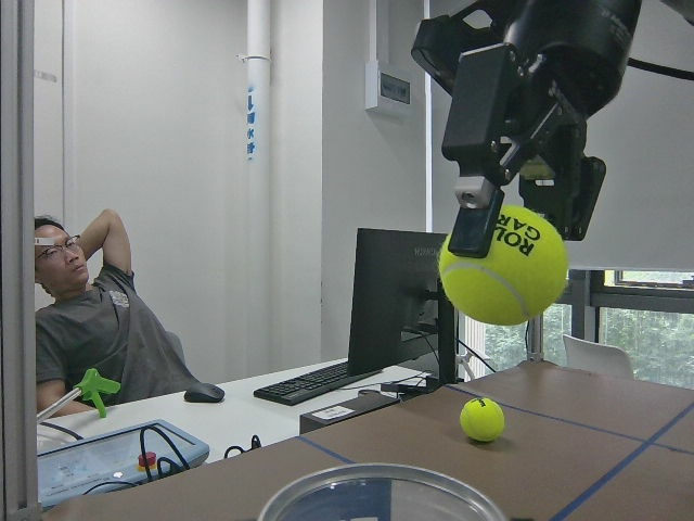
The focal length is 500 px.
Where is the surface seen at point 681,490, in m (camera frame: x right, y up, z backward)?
(0.429, -0.292, -0.641)

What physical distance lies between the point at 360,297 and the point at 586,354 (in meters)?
1.338

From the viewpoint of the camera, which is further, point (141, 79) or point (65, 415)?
point (141, 79)

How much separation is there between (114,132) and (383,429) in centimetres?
216.9

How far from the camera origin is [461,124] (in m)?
0.254

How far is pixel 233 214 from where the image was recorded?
9.318 feet

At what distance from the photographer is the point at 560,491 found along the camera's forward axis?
0.640m

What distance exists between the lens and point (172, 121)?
2611 millimetres

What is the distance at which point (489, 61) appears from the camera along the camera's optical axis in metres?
0.250

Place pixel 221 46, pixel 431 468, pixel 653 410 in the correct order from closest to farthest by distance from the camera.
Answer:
pixel 431 468 < pixel 653 410 < pixel 221 46

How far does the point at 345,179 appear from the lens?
8.481 feet

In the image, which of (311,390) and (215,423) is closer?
(215,423)

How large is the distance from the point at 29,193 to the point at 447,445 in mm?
657

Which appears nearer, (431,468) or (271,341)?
(431,468)

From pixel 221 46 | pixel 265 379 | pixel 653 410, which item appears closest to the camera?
pixel 653 410

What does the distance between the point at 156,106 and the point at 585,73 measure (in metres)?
2.613

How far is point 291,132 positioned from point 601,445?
2.170m

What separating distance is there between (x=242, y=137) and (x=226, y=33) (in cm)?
56.7

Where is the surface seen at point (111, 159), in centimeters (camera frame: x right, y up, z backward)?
(-113.4, 49.8, -241.7)

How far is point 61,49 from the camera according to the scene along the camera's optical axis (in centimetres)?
225.8

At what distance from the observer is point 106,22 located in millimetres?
2382

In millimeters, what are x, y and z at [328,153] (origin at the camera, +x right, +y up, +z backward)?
(-95, 542, -2500)

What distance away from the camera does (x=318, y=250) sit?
2.501 metres
